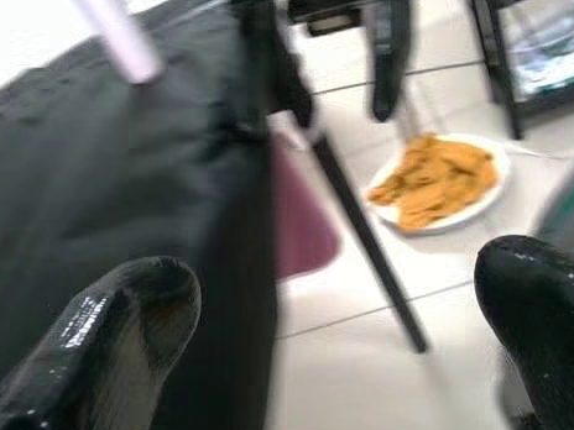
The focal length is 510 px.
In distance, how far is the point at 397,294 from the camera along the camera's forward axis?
32.17 inches

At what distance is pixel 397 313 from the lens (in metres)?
0.845

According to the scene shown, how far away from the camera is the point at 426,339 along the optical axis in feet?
2.991

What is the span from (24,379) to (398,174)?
106.7 cm

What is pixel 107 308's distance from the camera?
7.6 centimetres

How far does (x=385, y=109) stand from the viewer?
22.9 centimetres

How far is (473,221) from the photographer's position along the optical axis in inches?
40.91

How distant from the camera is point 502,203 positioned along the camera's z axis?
3.425ft

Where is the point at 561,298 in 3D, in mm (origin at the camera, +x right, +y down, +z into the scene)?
(41, 12, 75)

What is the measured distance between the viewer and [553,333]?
7.7 cm

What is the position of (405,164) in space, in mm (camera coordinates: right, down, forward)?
(257, -108, 1090)

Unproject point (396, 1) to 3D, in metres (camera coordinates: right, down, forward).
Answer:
(0.054, -0.104, 0.244)

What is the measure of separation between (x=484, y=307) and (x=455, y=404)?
83.1 centimetres

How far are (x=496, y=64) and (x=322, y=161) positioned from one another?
2.293ft

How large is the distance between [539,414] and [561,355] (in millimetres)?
15

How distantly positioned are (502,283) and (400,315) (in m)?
0.789

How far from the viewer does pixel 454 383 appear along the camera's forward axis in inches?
33.62
